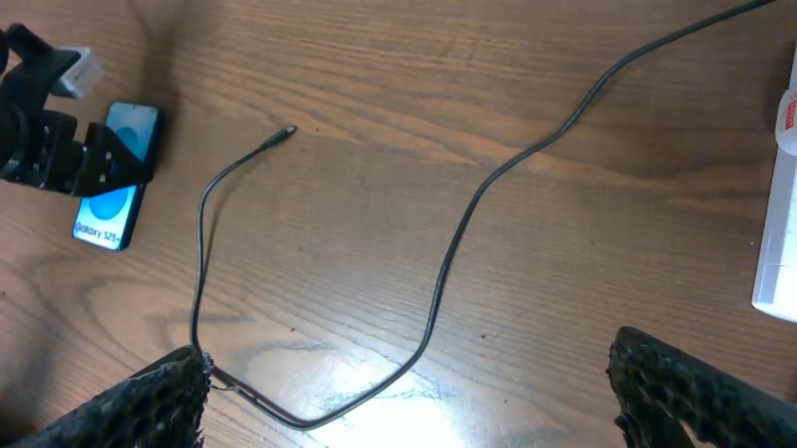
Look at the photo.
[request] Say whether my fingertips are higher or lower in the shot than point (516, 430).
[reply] Higher
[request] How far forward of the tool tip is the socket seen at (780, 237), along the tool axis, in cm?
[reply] 15.9 cm
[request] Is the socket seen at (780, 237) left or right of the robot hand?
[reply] Right
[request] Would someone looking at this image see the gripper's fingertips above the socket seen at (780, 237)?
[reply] No
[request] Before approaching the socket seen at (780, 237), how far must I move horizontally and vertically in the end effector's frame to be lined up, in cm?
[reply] 24.5 cm right; 4.4 cm down
